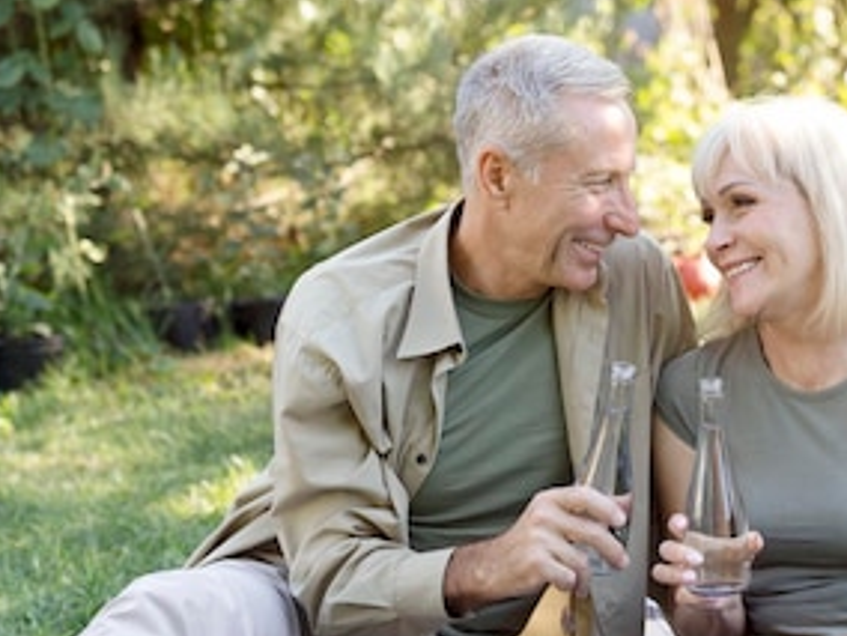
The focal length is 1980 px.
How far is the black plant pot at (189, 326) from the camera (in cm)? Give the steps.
Endpoints: (151, 324), (219, 324)
Physical size ≈ 24.9 cm
Size in pixels = 219 - 151 = 68 px
Distance from the camera = focal length · physical size / size in pixels = 1980 · 24.9 / 68 = 725.0 cm
